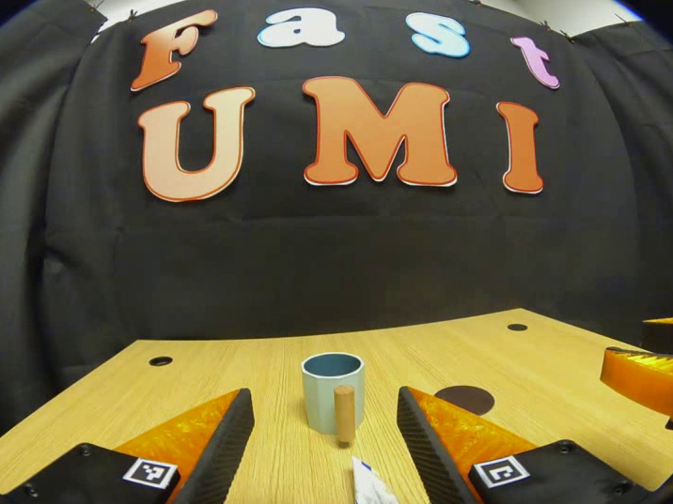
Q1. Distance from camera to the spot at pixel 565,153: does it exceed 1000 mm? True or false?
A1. false

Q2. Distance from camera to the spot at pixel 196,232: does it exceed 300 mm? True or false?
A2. true

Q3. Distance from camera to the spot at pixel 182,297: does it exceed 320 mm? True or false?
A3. true

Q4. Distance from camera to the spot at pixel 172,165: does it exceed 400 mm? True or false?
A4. true

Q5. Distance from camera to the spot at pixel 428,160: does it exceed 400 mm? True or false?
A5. true

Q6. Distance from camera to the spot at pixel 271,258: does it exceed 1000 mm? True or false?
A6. false

